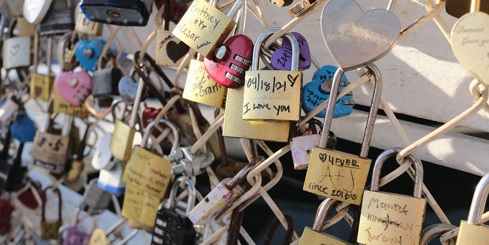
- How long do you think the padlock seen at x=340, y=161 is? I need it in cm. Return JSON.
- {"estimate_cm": 8.9}
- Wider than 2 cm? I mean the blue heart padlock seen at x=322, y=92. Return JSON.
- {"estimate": true}
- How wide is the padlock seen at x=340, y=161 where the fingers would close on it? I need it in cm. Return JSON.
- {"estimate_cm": 3.8}
